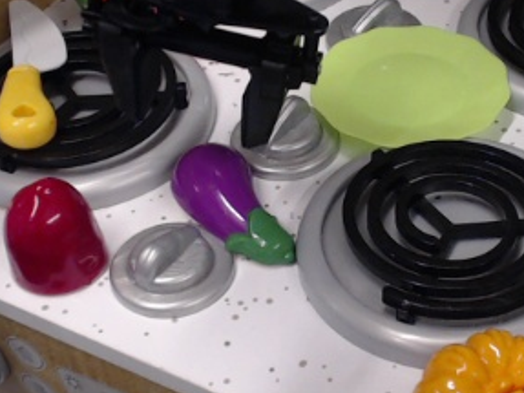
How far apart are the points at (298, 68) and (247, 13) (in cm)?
3.1
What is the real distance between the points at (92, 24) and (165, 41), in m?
0.032
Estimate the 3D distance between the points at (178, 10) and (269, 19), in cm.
3.6
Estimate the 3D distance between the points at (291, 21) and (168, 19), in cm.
5.6
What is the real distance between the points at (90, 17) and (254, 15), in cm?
7.2
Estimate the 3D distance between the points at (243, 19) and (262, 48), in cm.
2.1
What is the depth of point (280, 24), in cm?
44.3
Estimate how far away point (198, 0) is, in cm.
43.6
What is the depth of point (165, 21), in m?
0.462
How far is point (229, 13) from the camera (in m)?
0.441
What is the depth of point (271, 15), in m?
0.446
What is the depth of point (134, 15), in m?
0.462
